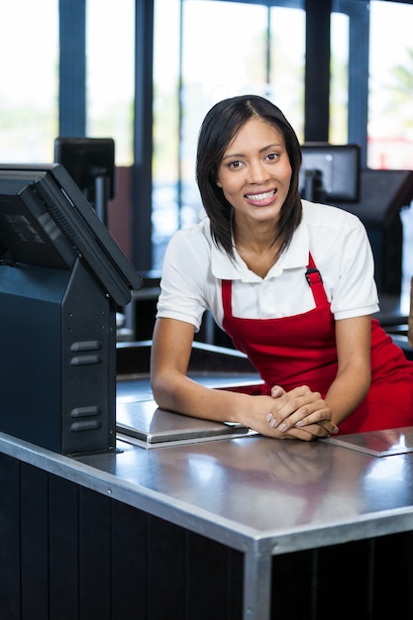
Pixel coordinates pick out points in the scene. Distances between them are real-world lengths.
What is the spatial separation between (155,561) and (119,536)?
94 mm

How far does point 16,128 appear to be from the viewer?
772 cm

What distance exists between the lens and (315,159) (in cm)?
571

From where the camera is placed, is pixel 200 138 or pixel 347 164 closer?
pixel 200 138

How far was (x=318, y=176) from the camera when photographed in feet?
18.4

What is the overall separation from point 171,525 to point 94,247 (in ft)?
1.66

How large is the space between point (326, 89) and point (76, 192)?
7601mm

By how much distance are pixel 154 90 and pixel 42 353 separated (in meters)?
6.63

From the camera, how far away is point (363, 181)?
6.50 m

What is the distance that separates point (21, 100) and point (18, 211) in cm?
616

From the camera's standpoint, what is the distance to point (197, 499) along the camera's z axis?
147 centimetres

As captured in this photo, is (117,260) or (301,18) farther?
(301,18)

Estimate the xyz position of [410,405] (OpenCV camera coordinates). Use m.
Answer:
(0.46, 0.21, 2.33)

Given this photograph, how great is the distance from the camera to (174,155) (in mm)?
8430

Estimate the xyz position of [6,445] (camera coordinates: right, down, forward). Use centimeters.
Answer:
(-35, 24, 185)

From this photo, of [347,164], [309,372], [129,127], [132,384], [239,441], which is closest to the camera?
[239,441]

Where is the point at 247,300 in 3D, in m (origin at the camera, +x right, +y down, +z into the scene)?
(0.09, -0.02, 2.21)

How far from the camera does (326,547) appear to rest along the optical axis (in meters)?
1.44

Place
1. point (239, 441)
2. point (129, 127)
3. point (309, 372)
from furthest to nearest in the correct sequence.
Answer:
point (129, 127) → point (309, 372) → point (239, 441)

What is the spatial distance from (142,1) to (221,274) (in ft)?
20.6

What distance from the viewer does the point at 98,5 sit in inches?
310

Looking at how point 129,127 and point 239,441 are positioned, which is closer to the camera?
point 239,441

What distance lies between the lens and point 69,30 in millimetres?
7715
